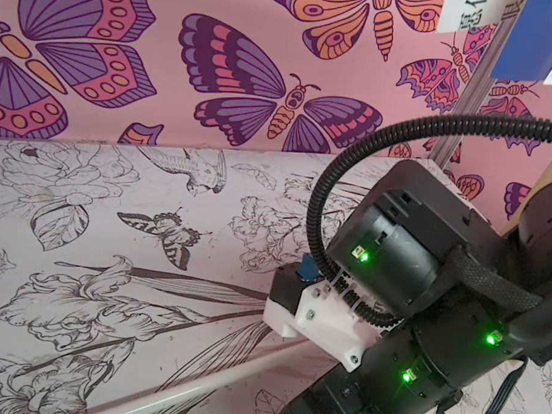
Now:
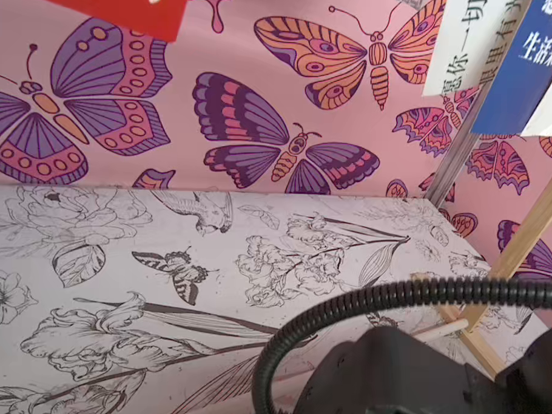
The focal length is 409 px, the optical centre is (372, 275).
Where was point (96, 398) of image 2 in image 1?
[81, 369]
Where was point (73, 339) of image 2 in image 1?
[54, 306]
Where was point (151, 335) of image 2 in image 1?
[140, 302]
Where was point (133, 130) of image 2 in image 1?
[115, 78]
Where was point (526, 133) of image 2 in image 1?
[549, 80]
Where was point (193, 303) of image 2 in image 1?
[184, 268]
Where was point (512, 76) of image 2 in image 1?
[541, 9]
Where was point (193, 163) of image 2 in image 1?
[182, 117]
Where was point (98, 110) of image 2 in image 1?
[75, 55]
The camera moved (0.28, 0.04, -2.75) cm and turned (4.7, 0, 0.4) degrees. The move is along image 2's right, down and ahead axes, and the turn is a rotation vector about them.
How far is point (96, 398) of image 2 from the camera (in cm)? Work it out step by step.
In image 1: (81, 369)
Lens distortion: small, but non-square pixels can throw off triangulation
Depth ≈ 34.4 cm
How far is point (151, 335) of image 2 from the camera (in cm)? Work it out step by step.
In image 1: (140, 302)
Lens distortion: small
Corrected for the turn = (140, 302) rotated by (-4.7, 0, -0.4) degrees = (138, 338)
Parallax in x = 138 - 151 = -13 px
Pixels from centre = 138 - 372 = -234 px
Depth = (focal length · move right - pixels from centre · move ahead) / parallax = (409 · 0.28 - (-234) · (-2.75)) / (-13) = (114.52 - 643.5) / (-13) = -528.98 / (-13) = 40.7 cm
